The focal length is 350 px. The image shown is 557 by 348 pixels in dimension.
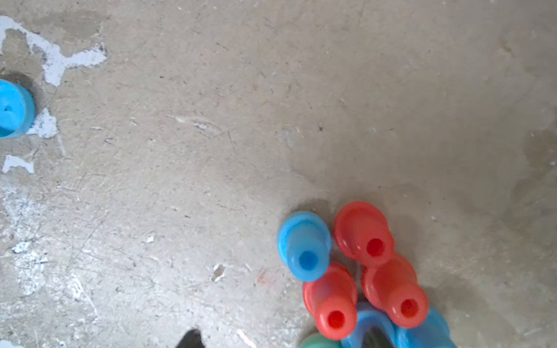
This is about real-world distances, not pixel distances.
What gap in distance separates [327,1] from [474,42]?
7.7 cm

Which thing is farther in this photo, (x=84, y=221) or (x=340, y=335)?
(x=84, y=221)

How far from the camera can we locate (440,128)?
0.577ft

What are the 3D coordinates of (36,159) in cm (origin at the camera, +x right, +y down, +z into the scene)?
(-12.1, -0.7, 17.6)

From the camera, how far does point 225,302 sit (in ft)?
0.602

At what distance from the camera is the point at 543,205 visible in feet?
0.591

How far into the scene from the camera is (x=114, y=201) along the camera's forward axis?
178mm

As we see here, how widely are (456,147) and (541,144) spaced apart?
44 mm

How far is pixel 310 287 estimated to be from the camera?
16.8 centimetres

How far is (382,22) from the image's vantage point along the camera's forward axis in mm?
170

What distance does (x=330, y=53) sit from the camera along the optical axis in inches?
6.76

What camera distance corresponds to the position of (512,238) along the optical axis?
0.596 feet

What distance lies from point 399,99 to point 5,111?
0.644ft

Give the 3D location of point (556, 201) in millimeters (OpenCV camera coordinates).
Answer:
(144, 13, 180)

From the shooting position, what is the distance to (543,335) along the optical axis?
0.613ft

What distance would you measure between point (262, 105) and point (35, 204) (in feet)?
0.405

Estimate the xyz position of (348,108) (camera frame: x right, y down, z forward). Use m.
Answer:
(0.035, -0.031, 0.174)

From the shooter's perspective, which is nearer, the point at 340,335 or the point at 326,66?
the point at 340,335

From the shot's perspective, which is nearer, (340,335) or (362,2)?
(340,335)

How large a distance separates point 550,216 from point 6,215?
27.8 cm

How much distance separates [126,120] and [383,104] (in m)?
0.129
